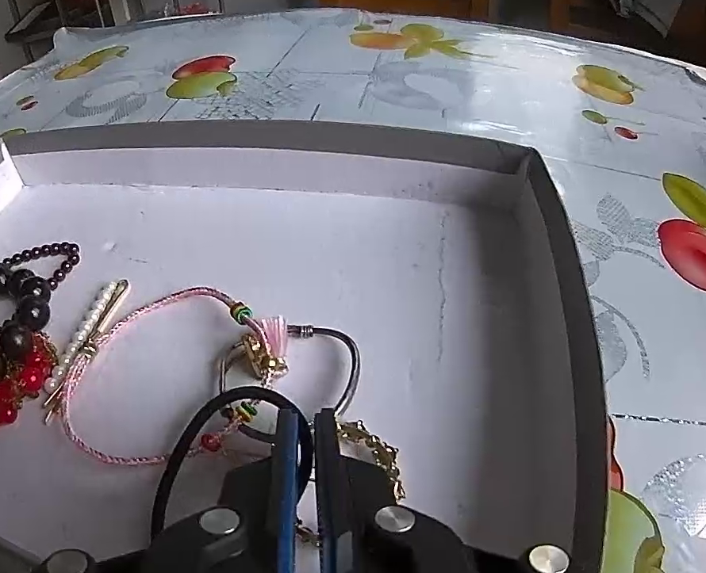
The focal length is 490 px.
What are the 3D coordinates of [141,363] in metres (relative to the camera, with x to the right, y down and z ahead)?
(-0.076, 0.028, 0.163)

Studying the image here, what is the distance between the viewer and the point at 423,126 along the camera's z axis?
285 mm

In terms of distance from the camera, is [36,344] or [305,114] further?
[305,114]

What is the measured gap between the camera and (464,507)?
128 millimetres

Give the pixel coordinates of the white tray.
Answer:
(275, 150)

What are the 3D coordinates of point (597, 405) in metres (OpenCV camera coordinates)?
(0.065, 0.030, 0.115)

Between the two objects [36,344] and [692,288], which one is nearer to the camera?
[36,344]

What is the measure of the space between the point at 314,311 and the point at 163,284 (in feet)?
0.214

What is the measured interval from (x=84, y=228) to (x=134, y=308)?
7.1cm

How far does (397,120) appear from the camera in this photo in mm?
290

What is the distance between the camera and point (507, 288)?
0.610 feet

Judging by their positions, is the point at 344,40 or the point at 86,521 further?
the point at 344,40

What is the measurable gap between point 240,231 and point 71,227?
0.311ft

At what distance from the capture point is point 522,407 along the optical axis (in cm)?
15.0

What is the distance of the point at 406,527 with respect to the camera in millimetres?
76

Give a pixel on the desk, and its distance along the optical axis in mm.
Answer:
[466,59], 371 mm

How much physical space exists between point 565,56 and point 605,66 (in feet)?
0.133

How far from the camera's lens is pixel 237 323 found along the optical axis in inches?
6.94

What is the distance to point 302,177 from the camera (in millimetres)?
226
